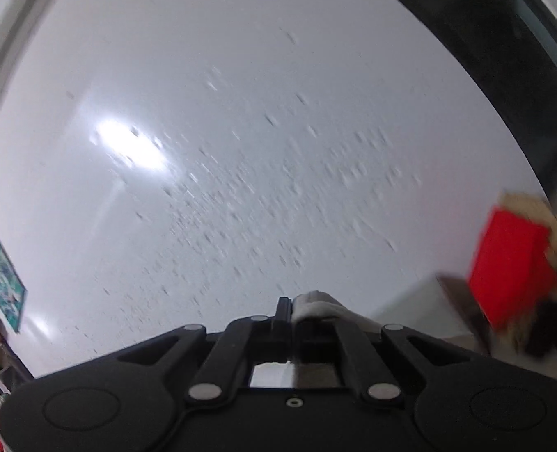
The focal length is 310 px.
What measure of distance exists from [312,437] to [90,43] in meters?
1.010

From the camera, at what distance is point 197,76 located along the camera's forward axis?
618 millimetres

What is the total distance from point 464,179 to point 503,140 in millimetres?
132

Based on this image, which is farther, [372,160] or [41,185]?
[41,185]

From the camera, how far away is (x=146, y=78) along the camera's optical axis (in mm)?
646

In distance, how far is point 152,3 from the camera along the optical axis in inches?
23.20

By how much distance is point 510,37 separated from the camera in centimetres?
47.4

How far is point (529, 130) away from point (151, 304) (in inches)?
43.40

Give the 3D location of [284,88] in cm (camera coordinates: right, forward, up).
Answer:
(1.0, 58.7, 28.2)

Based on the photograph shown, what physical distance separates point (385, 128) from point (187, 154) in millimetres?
436

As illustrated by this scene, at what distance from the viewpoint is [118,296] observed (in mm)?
842

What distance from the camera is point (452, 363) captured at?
6.5 centimetres

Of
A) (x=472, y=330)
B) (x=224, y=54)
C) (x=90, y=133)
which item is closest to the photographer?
(x=472, y=330)

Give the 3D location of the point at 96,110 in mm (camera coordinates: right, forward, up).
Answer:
(-511, 701, 321)

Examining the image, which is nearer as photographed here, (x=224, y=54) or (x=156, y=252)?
(x=224, y=54)

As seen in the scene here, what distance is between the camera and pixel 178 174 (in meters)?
0.690

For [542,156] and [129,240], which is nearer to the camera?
[542,156]

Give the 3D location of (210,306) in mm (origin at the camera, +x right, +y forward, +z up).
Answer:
(-177, 763, -206)

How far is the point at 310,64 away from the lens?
0.561m

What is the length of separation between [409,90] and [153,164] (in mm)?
602

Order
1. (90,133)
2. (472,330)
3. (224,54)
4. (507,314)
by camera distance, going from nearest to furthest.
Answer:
(507,314), (472,330), (224,54), (90,133)

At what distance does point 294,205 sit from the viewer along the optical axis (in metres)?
0.646

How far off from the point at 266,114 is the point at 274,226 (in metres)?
0.242
